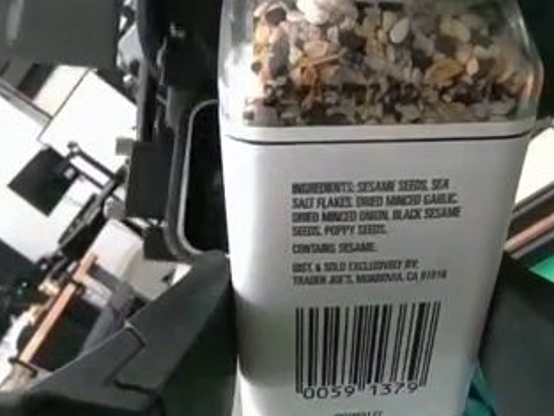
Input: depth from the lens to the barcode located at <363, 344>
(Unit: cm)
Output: About 9.0 centimetres.
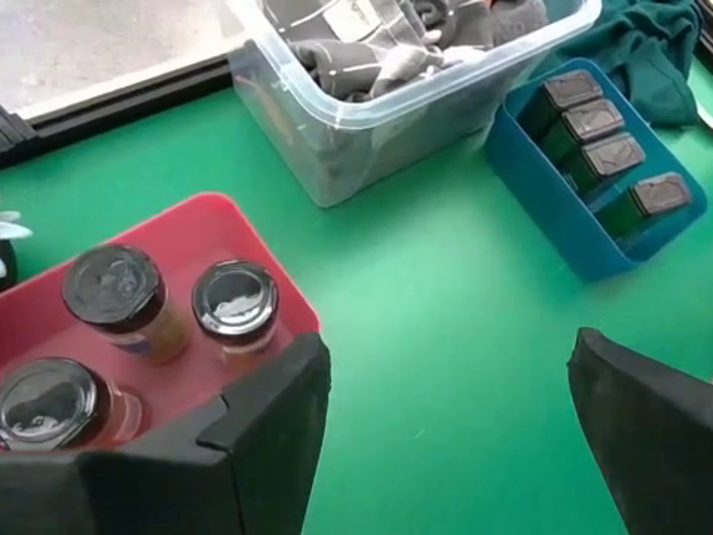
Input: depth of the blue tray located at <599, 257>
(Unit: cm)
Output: About 41.4 centimetres.
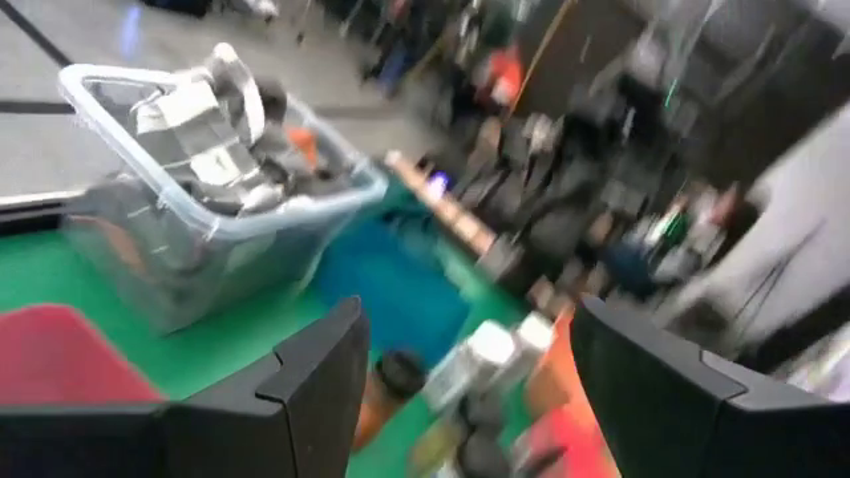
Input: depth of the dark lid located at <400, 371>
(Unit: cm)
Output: About 35.2 centimetres.
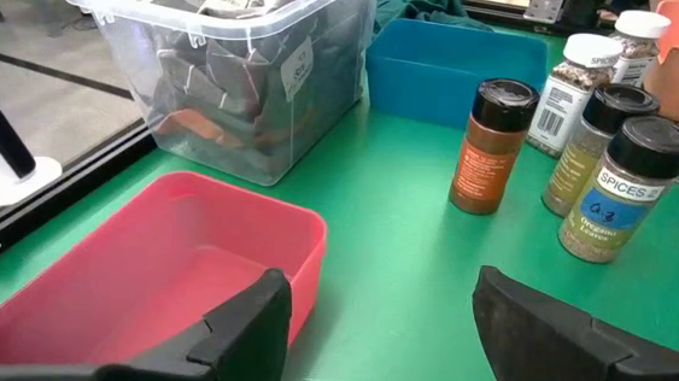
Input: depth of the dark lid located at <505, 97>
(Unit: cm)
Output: About 27.6 centimetres.
